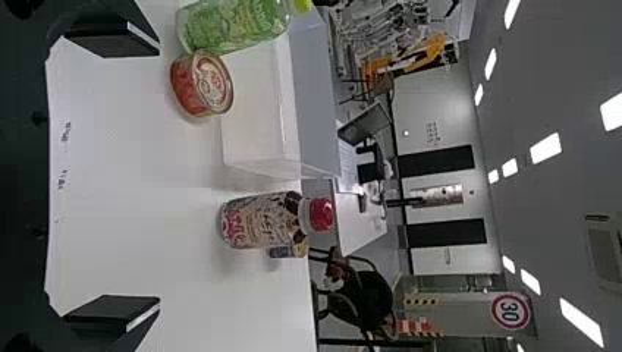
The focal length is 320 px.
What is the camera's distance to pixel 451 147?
7.247 metres

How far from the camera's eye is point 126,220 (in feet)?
0.893

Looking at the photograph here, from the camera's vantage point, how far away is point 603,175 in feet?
10.545

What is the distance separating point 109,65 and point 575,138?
4.669 m

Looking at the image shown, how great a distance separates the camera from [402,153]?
7585 mm

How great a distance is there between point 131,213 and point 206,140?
0.138 metres

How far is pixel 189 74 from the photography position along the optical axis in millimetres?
340

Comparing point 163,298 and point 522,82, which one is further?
point 522,82

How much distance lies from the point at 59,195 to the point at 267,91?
0.795 feet

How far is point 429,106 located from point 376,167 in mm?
6389

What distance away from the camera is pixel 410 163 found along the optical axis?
7.552 m

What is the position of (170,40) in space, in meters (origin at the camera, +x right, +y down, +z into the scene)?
(-0.162, -0.150, 0.354)

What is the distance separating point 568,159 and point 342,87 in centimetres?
298.9

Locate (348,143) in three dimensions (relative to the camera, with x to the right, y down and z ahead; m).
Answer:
(0.154, -0.150, 1.514)

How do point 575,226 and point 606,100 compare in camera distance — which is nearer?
point 606,100

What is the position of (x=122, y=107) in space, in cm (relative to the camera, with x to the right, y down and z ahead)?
(-17.4, -6.0, 28.4)

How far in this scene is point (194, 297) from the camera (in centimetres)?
33.4

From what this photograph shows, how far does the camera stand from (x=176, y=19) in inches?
14.50

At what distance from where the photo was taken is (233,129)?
16.34 inches

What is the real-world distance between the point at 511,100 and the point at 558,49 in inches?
72.63

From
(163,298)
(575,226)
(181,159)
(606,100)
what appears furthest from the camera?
(575,226)

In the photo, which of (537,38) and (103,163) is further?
(537,38)

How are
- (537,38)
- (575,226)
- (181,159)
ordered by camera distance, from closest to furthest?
(181,159), (575,226), (537,38)
